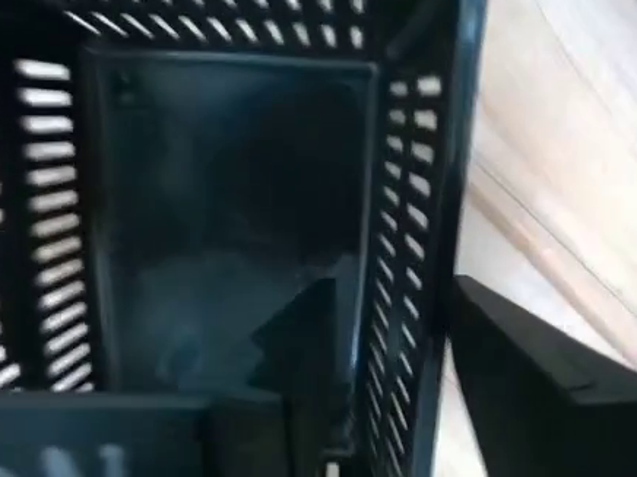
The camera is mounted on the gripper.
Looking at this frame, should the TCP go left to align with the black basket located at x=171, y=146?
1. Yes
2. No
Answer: 1.
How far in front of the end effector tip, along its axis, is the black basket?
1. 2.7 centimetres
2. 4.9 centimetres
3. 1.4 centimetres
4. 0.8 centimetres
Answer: 2.
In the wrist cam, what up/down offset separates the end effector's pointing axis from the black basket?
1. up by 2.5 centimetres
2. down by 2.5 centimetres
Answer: 1.
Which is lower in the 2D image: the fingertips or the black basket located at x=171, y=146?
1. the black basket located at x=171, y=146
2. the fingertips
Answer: 2.
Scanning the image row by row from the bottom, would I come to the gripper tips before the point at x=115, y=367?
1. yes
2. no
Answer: 2.
